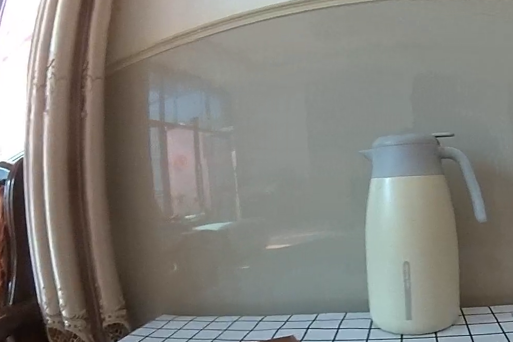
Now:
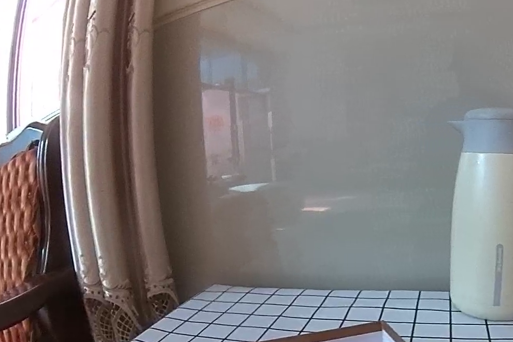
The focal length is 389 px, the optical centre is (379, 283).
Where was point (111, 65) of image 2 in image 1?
[68, 110]
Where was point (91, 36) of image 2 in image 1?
[51, 83]
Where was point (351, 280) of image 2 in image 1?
[286, 306]
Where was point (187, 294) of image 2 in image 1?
[139, 323]
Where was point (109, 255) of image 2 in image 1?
[68, 287]
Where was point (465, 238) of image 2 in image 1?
[375, 258]
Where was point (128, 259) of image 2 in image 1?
[85, 291]
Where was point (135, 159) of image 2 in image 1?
[89, 198]
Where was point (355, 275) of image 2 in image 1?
[288, 301]
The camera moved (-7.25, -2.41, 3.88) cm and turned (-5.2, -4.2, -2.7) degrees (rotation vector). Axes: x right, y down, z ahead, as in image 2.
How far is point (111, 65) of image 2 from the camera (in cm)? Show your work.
Same point in image 1: (68, 110)
Lens distortion: too large to triangulate
Depth ≈ 48.4 cm
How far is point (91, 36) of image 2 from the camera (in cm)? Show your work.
Same point in image 1: (51, 83)
Lens distortion: too large to triangulate
Depth ≈ 43.4 cm
